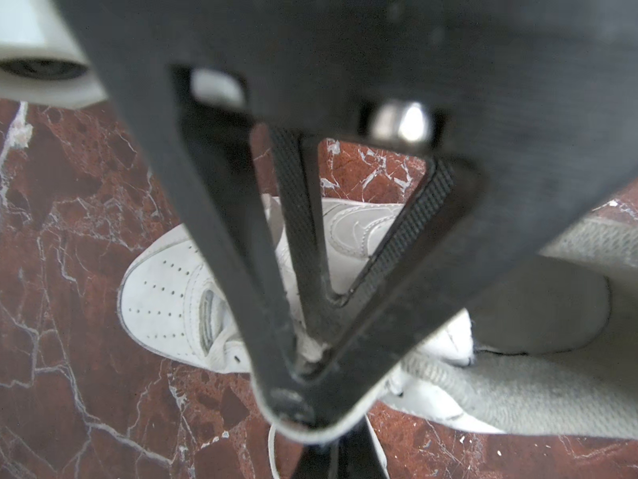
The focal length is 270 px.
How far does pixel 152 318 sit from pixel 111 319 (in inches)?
4.33

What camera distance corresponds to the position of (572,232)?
8.9cm

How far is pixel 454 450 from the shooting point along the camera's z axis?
184 mm

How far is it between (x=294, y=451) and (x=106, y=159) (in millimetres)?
256

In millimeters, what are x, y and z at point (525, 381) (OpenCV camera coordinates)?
(78, 50, 96)

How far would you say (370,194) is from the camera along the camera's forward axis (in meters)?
0.183

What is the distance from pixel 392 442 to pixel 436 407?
0.146 meters

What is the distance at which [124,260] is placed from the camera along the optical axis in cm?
22.6

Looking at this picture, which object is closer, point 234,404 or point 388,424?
point 388,424

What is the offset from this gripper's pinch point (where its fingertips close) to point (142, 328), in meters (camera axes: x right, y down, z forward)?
(-0.106, -0.004, 0.067)

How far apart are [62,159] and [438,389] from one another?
0.986 ft

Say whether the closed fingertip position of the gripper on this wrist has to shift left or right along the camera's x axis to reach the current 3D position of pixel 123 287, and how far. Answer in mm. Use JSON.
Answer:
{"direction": "left", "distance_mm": 121}

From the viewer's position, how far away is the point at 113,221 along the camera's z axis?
8.87 inches

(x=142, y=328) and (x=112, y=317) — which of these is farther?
(x=112, y=317)

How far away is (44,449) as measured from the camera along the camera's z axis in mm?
256

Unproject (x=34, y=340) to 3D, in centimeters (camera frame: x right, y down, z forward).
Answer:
(-24.1, 8.0, 24.9)

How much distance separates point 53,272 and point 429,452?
324 mm

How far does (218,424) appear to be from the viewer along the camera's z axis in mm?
220

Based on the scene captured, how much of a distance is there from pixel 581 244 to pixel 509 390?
5.5 cm

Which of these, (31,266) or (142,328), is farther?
(31,266)

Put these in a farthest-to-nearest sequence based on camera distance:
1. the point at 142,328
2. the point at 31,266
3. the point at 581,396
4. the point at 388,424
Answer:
the point at 31,266 → the point at 388,424 → the point at 142,328 → the point at 581,396

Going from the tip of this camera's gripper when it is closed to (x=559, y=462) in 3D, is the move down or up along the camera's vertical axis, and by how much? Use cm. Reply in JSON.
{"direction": "down", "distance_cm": 9.2}

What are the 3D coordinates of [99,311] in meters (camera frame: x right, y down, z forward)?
(-0.177, 0.054, 0.234)

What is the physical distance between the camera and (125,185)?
221 mm

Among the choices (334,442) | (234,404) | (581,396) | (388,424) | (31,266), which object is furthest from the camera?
(31,266)

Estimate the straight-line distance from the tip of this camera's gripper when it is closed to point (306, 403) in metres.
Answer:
0.038

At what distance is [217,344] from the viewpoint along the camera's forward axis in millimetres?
129
